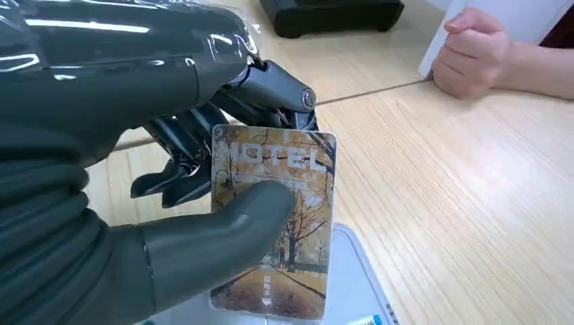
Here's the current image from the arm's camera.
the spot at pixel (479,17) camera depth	11.2 inches.
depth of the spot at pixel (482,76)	11.8 inches.
